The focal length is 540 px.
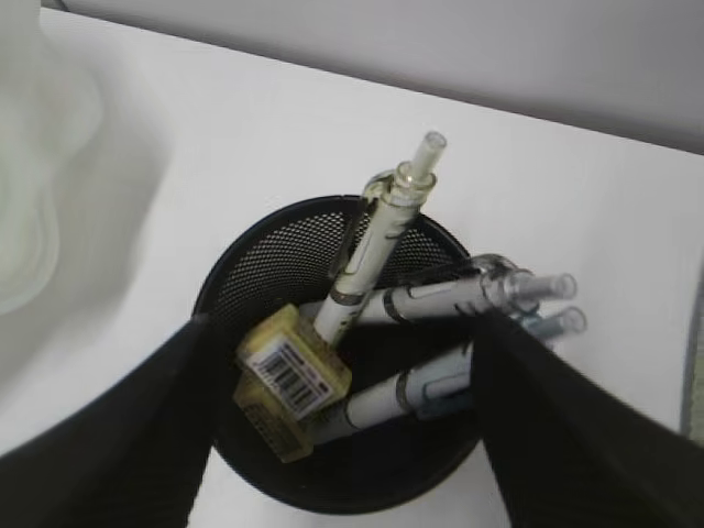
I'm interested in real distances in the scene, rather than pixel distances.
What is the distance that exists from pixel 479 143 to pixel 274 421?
17.9cm

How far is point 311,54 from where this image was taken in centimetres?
30.0

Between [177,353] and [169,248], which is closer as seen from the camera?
[177,353]

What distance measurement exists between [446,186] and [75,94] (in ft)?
0.583

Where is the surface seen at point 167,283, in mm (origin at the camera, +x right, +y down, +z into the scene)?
(-85, 18, 247)

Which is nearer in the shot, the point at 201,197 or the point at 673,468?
the point at 673,468

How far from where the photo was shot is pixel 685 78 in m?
0.250

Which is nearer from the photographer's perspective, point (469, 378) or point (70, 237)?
point (469, 378)

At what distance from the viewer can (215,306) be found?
15.5 centimetres

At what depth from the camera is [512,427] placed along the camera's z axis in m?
0.099

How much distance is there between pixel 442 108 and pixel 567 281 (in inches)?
7.64

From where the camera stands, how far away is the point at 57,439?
7.4 centimetres

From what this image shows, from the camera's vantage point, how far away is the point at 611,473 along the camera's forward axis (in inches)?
2.57

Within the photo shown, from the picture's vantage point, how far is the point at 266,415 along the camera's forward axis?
0.168m

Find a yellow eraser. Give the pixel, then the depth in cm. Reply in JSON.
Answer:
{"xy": [288, 364], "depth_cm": 16.6}

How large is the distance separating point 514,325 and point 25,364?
215mm

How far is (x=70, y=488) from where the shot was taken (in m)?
0.062

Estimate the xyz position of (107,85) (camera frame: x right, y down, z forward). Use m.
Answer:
(-0.133, -0.086, 0.294)
